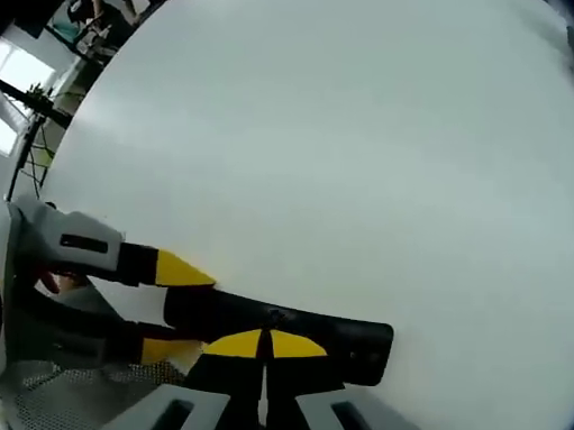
1. Check the photo: how much farther is the point at (279, 144) than the point at (365, 326)?
A. 88 mm
B. 55 mm
B.
2. Check the photo: how much farther is the point at (125, 66) than the point at (399, 387)?
A. 170 mm
B. 251 mm
C. 370 mm
B.
3. Check the photo: how much farther is the point at (97, 144) than the point at (343, 249)?
A. 146 mm
B. 300 mm
A.
4. distance camera the point at (455, 191)
A. 221 mm
B. 393 mm
C. 125 mm
D. 70 mm
C.
5. how far is it the point at (125, 66) to the point at (343, 249)
A. 1013 mm
B. 312 mm
C. 562 mm
C.
